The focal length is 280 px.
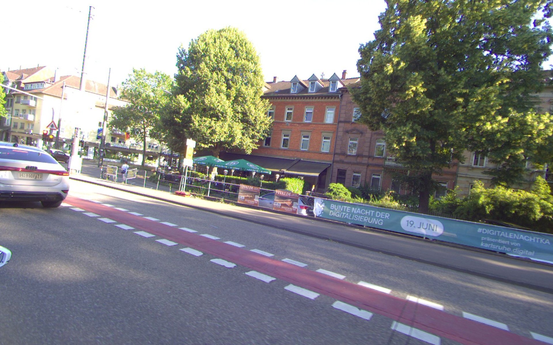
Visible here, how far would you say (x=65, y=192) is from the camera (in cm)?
689

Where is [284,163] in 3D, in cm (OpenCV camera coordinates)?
(80, -204, 3555)

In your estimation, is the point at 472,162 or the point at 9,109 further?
the point at 9,109

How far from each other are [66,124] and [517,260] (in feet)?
236

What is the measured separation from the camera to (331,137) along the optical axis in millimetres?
33889

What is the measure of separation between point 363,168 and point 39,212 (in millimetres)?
29334

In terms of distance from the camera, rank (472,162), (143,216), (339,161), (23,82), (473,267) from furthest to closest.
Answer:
(23,82)
(339,161)
(472,162)
(143,216)
(473,267)

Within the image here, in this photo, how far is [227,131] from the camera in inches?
1226

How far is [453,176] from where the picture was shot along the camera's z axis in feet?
90.5

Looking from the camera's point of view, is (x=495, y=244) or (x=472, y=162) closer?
(x=495, y=244)

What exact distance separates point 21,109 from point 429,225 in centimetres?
7885

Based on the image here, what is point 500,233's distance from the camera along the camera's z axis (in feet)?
28.2

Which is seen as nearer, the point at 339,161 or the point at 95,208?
the point at 95,208

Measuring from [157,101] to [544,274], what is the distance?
1840 inches

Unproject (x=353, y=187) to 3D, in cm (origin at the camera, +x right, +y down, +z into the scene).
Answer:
(854, 74, 3214)

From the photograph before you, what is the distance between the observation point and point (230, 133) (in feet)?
102

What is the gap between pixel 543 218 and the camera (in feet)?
62.3

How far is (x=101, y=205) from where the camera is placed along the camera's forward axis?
8.96 metres

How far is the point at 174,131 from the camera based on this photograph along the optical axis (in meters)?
32.1

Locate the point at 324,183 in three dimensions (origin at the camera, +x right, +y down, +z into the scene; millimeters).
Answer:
(5731, 360, 34977)

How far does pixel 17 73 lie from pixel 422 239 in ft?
323

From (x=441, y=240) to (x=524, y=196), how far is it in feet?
54.9

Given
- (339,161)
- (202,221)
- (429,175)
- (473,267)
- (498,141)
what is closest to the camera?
(473,267)
